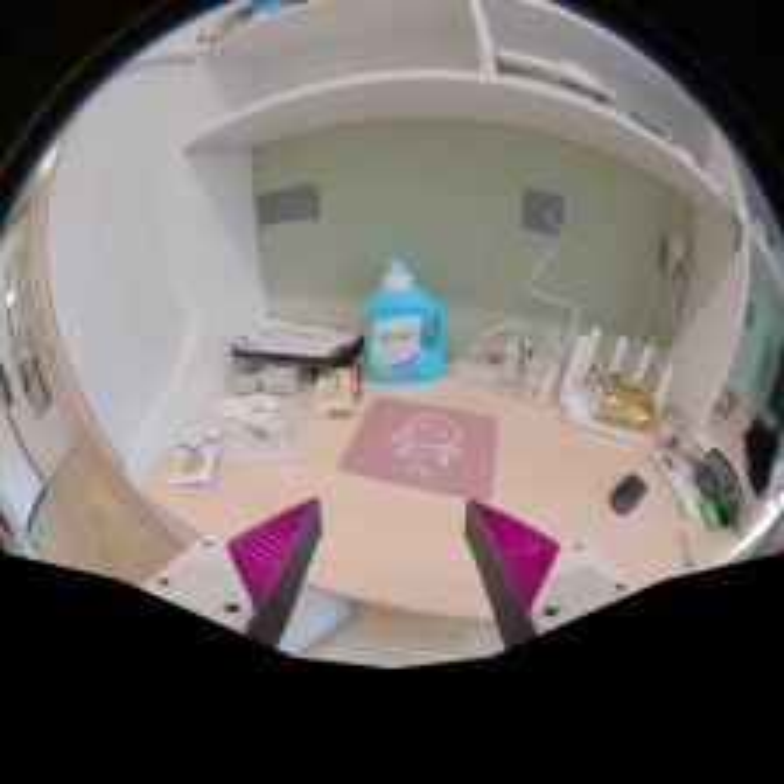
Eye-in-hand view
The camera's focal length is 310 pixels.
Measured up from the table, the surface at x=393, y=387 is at 0 millimetres.
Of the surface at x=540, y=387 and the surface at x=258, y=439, the surface at x=258, y=439 is lower.
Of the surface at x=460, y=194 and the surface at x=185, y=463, the surface at x=460, y=194 is higher.
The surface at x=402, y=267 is 263 millimetres above the table.
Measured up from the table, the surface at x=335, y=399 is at 31 millimetres.
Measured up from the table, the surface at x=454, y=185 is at 439 millimetres.
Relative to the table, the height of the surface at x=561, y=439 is 0 millimetres.
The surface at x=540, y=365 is 104 millimetres above the table.
